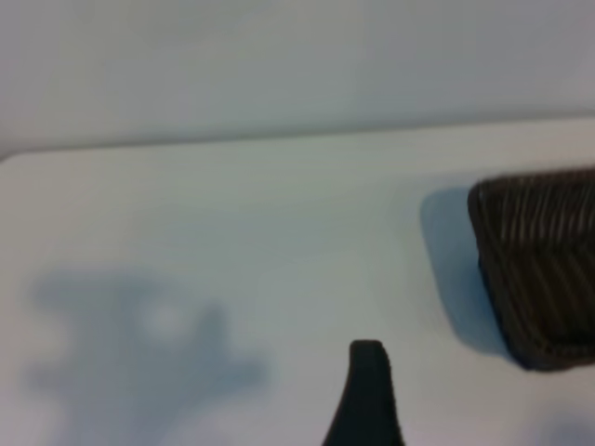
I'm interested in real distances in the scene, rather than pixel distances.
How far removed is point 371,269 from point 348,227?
0.200 feet

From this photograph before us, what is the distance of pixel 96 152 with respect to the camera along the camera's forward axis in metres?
0.629

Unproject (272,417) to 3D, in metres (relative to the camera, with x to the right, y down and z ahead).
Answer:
(-0.030, 0.203, 0.472)

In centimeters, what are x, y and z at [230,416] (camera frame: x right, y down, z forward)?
(-7.2, 20.1, 47.1)

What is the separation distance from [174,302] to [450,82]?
0.469m

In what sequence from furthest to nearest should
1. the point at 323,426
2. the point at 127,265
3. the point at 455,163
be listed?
the point at 455,163 > the point at 127,265 > the point at 323,426

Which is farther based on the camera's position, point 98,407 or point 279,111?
point 279,111

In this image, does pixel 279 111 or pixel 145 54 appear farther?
pixel 279 111

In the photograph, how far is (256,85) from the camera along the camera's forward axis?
63.9cm

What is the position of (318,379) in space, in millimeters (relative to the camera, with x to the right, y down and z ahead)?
(15, 173, 492)

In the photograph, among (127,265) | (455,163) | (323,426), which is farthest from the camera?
(455,163)

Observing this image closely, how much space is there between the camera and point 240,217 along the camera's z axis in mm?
585

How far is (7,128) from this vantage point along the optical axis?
65.0cm

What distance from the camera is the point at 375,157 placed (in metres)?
0.643

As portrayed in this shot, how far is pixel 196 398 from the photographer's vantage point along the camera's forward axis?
479mm

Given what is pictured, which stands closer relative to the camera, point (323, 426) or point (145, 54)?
point (323, 426)

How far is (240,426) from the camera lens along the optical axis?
46.8cm

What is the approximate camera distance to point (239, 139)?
71.4cm

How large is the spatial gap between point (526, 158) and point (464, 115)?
4.68 inches

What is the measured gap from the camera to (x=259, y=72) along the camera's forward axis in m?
0.625

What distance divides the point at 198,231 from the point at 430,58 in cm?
37.7

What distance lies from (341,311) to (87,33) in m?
0.429

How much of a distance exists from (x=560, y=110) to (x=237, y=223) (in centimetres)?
52.8
